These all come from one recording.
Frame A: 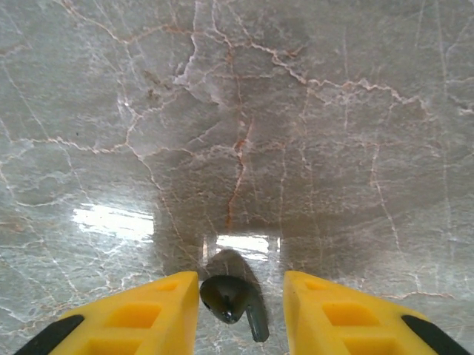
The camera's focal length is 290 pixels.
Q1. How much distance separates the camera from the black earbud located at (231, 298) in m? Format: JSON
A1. {"result_m": 0.094}

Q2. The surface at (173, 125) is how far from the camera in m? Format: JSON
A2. {"result_m": 0.080}

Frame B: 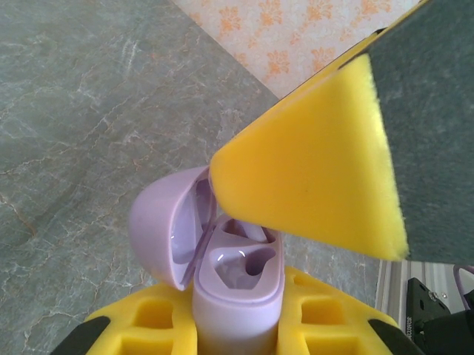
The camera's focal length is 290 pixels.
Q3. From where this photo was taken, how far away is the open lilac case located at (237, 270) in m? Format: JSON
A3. {"result_m": 0.072}

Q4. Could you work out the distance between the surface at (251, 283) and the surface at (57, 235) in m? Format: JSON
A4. {"result_m": 0.191}

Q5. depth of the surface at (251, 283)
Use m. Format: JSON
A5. {"result_m": 0.069}

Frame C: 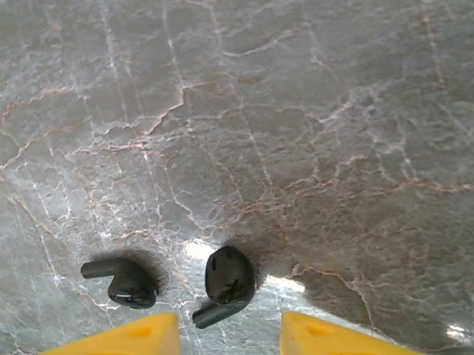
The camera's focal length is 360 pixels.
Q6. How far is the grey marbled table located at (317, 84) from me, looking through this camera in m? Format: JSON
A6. {"result_m": 0.087}

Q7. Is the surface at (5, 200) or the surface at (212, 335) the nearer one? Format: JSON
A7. {"result": "surface at (212, 335)"}

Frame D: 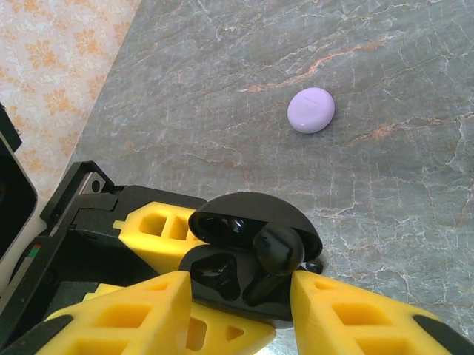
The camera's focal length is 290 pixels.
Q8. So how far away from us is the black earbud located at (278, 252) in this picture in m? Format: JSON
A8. {"result_m": 0.085}

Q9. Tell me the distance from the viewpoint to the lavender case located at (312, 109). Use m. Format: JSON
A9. {"result_m": 0.294}

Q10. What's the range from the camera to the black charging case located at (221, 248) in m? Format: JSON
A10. {"result_m": 0.108}

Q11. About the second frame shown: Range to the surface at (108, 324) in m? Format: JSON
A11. {"result_m": 0.059}

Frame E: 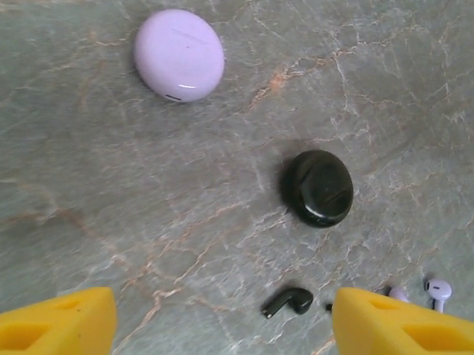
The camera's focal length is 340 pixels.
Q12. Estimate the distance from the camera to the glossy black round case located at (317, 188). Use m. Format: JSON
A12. {"result_m": 0.204}

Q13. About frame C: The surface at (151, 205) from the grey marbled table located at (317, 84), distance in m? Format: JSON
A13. {"result_m": 0.063}

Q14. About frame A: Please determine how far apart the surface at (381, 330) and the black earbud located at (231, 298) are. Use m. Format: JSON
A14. {"result_m": 0.049}

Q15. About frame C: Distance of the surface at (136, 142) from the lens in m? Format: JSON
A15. {"result_m": 0.113}

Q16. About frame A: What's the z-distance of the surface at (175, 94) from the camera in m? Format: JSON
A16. {"result_m": 0.077}

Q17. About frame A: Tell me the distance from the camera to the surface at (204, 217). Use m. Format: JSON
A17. {"result_m": 0.091}

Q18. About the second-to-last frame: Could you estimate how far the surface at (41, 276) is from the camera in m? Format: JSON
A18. {"result_m": 0.102}

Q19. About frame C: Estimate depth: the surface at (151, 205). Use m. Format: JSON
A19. {"result_m": 0.116}

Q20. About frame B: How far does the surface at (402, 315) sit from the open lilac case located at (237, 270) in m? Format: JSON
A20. {"result_m": 0.391}

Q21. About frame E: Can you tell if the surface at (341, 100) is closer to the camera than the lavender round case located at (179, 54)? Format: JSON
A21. {"result": false}

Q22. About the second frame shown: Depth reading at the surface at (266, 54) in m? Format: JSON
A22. {"result_m": 0.611}

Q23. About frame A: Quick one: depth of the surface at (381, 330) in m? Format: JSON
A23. {"result_m": 0.058}

